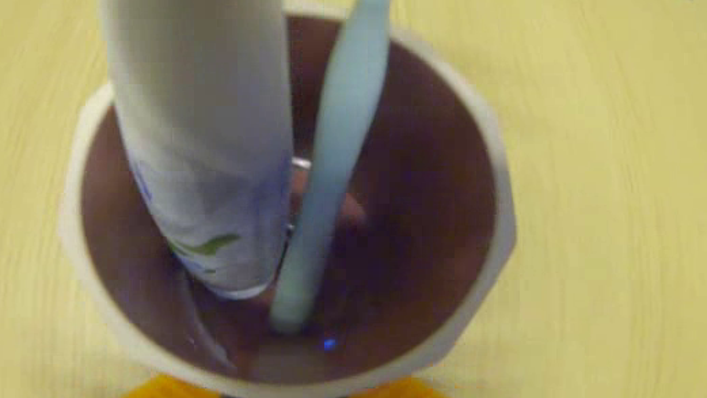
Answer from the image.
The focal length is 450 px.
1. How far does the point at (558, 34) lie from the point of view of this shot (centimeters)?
It's roughly 20.5 cm from the lens.
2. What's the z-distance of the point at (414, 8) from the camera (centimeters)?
The point at (414, 8) sits about 19.3 cm away.
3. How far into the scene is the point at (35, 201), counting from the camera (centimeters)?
About 14.1 cm.
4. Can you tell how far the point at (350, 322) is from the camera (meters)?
Looks like 0.132 m.
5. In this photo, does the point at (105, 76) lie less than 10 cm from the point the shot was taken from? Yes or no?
No
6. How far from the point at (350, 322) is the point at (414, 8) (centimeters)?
About 16.2 cm apart.
